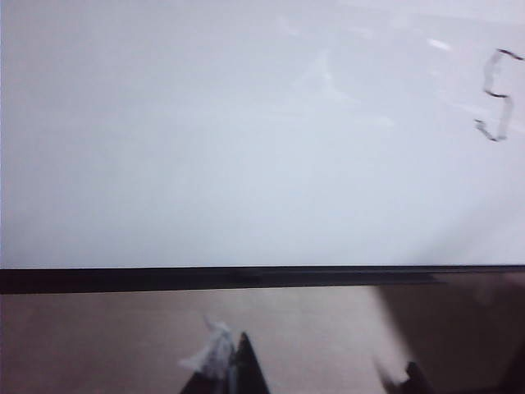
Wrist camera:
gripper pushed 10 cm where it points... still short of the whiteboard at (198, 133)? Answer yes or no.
Yes.
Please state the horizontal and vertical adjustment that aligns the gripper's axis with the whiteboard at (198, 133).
Left: 7.0 cm, down: 5.4 cm.
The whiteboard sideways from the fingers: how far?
Left: 7.0 cm.
